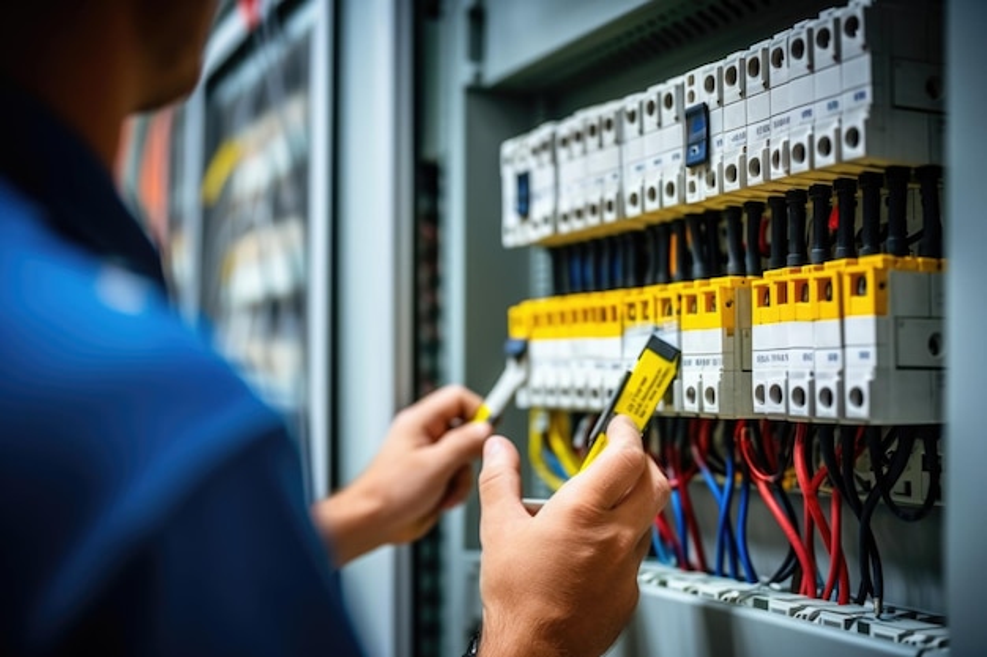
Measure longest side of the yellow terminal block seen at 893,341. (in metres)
0.081m end to end.

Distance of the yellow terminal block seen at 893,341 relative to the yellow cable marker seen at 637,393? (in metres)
Straight line: 0.147m.

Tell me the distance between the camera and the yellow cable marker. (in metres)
That's 0.807m.

